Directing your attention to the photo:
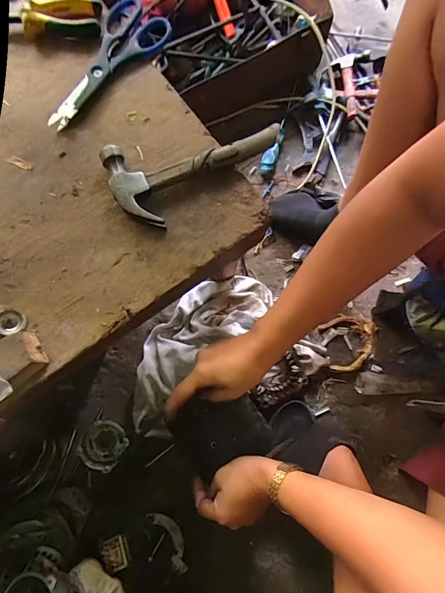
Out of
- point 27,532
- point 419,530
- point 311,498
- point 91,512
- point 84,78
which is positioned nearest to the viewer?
point 419,530

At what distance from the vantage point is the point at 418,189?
27.7 centimetres

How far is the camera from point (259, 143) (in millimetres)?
392

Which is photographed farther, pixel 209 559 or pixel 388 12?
pixel 388 12

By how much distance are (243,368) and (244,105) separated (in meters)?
0.634

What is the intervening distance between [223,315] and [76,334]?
351 mm

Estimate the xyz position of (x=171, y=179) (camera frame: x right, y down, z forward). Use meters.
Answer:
(-0.059, -0.133, 0.383)

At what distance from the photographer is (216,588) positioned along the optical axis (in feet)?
1.933

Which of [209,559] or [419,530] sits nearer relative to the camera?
[419,530]

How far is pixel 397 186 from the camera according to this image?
0.913 ft

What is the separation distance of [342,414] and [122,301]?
512 mm

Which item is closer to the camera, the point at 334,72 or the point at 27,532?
the point at 27,532

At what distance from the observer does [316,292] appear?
1.103 ft

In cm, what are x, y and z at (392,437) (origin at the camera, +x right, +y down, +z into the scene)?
(32.9, 27.4, 65.1)

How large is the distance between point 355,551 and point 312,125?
0.782 m

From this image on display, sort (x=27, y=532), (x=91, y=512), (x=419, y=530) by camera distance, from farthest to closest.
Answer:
(x=91, y=512)
(x=27, y=532)
(x=419, y=530)

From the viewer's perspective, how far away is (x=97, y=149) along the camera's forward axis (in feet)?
1.331

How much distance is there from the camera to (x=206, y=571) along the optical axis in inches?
23.45

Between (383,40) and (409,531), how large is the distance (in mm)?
999

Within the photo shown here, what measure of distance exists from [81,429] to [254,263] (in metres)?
0.484

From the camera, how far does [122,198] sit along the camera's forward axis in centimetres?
37.2

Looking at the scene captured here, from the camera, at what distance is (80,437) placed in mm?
627

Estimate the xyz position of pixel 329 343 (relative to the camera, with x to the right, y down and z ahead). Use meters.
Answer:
(0.220, 0.097, 0.697)
